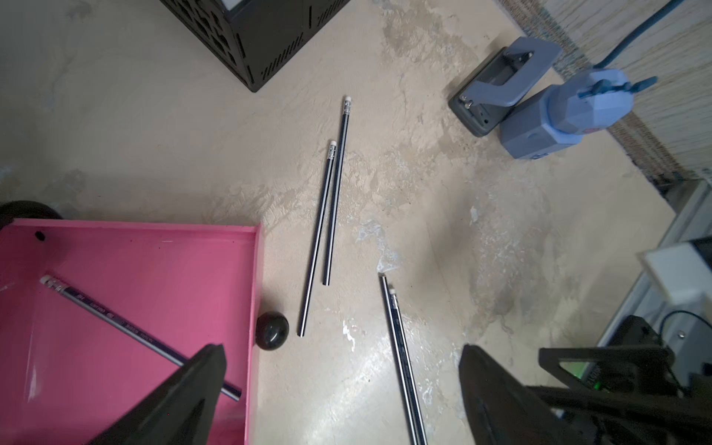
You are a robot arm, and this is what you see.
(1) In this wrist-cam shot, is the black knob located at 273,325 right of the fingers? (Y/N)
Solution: N.
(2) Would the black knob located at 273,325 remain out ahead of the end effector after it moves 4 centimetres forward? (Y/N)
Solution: Y.
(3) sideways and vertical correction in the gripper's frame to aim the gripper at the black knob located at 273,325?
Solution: Left: 6.4 centimetres, down: 8.5 centimetres.
